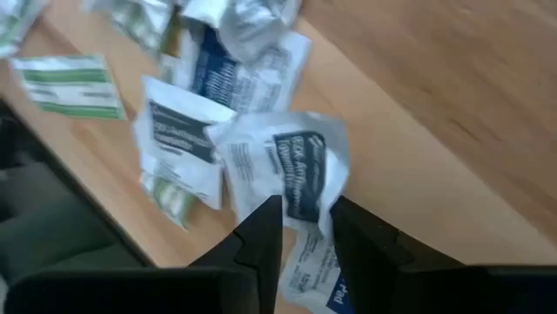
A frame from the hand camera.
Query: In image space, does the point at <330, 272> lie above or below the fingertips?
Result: Below.
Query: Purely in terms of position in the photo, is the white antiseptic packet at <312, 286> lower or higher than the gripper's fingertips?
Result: Lower.
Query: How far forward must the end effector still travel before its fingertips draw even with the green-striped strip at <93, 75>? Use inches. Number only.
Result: 2.1
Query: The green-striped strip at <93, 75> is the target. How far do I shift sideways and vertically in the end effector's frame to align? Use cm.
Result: 10.8 left, then 4.5 up
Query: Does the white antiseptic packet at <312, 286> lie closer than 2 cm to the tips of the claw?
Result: No.
